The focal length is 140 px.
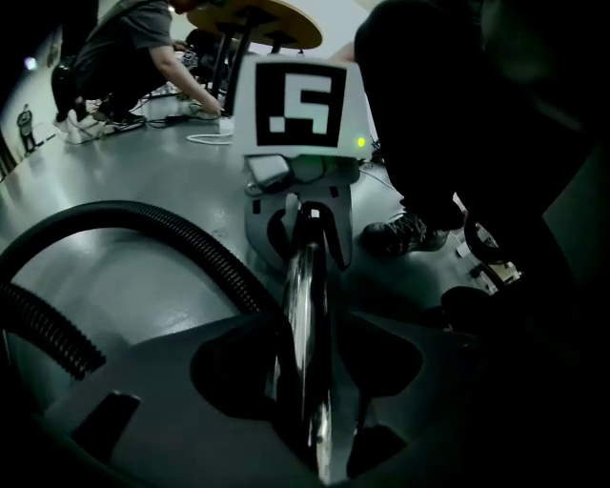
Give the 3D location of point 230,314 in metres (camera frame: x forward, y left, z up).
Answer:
(0.148, 0.088, -0.086)

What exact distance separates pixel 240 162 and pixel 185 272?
14.16 inches

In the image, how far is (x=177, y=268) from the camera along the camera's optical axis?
156 millimetres

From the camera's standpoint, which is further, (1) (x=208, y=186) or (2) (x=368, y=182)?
(2) (x=368, y=182)

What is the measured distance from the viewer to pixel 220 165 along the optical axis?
34.1cm

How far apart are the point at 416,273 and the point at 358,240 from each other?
198 mm

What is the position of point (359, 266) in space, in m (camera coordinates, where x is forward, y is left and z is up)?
(0.272, -0.108, -0.049)

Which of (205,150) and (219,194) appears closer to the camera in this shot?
(219,194)

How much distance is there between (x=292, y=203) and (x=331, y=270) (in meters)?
0.17

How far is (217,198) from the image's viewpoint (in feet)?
0.85

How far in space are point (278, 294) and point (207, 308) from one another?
0.09 metres

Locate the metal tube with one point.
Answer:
(306,277)

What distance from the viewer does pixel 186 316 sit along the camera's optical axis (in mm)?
127

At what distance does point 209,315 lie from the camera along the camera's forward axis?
138 millimetres

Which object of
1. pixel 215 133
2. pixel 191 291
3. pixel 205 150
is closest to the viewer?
pixel 191 291

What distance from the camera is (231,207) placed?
0.26m

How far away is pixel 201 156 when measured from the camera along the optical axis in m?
0.34

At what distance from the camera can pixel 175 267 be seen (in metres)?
0.15
